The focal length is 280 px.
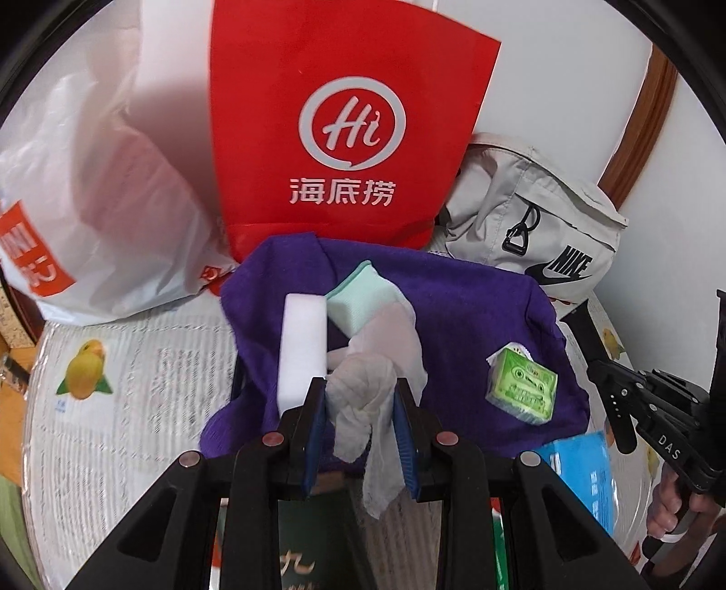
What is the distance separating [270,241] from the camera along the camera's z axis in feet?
0.829

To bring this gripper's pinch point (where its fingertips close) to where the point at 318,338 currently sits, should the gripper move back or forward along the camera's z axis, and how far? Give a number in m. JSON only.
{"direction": "forward", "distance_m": 0.055}

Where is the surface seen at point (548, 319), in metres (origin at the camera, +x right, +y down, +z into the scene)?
(0.226, 0.005, 0.277)

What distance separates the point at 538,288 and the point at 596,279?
15.9 cm

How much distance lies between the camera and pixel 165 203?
0.174 metres

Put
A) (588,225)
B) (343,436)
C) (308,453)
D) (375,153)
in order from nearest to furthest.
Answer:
(308,453) → (343,436) → (375,153) → (588,225)

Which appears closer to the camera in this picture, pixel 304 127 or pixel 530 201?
pixel 304 127

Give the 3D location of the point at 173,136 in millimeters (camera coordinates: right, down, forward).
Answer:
(-208, -200, 212)

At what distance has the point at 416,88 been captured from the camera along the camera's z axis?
0.526 feet

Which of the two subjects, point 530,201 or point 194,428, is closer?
point 194,428

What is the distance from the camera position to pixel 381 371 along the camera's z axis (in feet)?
0.409

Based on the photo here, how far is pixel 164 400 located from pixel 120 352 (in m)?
0.076

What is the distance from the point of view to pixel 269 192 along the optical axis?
221mm

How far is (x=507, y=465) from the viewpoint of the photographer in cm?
6.5

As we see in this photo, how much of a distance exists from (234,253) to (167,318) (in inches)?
3.89

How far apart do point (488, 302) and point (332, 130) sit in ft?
0.824

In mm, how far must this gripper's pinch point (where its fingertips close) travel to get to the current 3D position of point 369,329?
94

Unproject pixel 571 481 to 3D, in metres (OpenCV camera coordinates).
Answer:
(0.171, 0.133, 0.144)

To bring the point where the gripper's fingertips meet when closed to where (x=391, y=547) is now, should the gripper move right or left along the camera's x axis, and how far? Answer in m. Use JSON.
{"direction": "right", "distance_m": 0.025}

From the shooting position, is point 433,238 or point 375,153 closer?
point 375,153

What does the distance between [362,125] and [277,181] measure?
8.7 centimetres

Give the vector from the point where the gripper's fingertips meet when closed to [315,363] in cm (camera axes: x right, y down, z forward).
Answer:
(-2.7, -0.4, 4.4)

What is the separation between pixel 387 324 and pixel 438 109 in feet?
0.616

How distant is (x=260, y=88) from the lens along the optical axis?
141 millimetres

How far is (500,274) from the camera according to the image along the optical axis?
0.306 meters

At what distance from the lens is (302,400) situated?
160 millimetres

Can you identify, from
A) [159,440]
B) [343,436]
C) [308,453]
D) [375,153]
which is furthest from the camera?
[375,153]
